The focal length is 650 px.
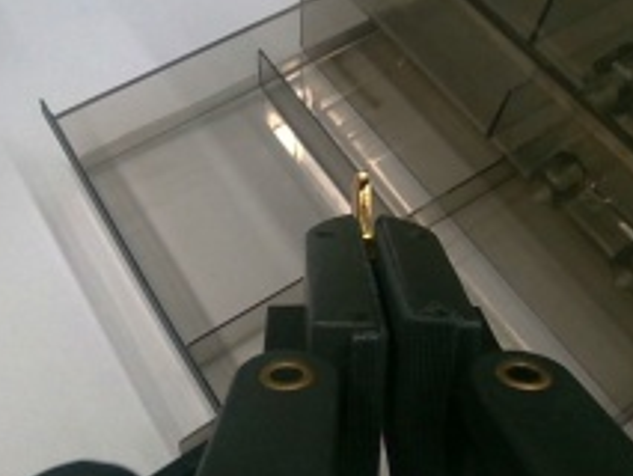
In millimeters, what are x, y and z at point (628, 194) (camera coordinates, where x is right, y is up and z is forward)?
(65, 9, 135)

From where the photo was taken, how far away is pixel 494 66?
150 mm

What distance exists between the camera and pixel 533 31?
0.443ft

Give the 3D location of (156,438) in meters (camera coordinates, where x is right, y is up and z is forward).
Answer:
(-0.041, -0.051, 0.163)

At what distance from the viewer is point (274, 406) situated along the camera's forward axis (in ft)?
0.216

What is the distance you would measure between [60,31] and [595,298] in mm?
198

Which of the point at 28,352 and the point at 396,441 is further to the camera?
the point at 28,352

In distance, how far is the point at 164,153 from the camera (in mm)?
205

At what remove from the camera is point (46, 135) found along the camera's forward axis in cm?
20.5

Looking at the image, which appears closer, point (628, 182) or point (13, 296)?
point (628, 182)

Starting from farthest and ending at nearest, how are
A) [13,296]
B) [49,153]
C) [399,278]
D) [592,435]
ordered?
[49,153] → [13,296] → [399,278] → [592,435]

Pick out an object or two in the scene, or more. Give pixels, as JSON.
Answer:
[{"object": "small gold pin", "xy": [361, 200]}]

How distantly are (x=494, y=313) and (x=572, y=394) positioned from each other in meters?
0.117

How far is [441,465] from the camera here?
78 millimetres

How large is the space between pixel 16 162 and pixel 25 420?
0.082m

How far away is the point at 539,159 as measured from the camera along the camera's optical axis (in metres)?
0.153

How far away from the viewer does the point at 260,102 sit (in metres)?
0.216

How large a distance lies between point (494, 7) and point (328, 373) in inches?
4.05
